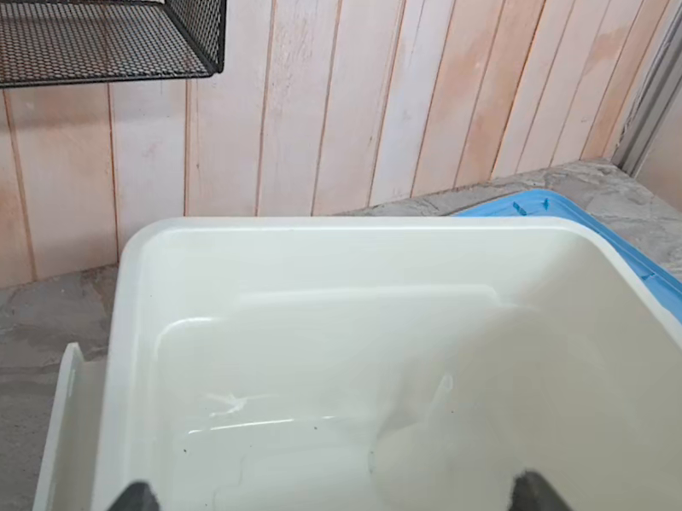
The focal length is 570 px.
Prompt: Which is further off, the spot at [599, 406] or the white bin near [132, 361]? Reply in plain English.
Response: Between the white bin near [132, 361] and the spot at [599, 406], the one that lies farther from the camera is the spot at [599, 406].

Prompt: Can you tell how far the spot at [498, 365] is from the camera? Measure in cm. Reply in plain English.
Response: Judging by eye, the spot at [498, 365] is 47.0 centimeters from the camera.

Prompt: which one is more distant the spot at [157, 312] or the spot at [667, 95]
Reply in plain English.
Response: Between the spot at [157, 312] and the spot at [667, 95], the more distant from the lens is the spot at [667, 95].

Prompt: Which has the larger depth value, the spot at [603, 494] or the spot at [266, 150]? Reply in plain English.
Response: Out of the spot at [603, 494] and the spot at [266, 150], the one further from the camera is the spot at [266, 150].

Prompt: distance camera the spot at [5, 102]
Measure in cm. Reply in plain English.
Response: The distance from the camera to the spot at [5, 102] is 42.0 centimeters.

Prompt: I want to know how far the white bin near [132, 361] is from the spot at [157, 312]. Measure in cm. Reply in plain English.
Response: The straight-line distance between the white bin near [132, 361] and the spot at [157, 312] is 7.8 centimeters.

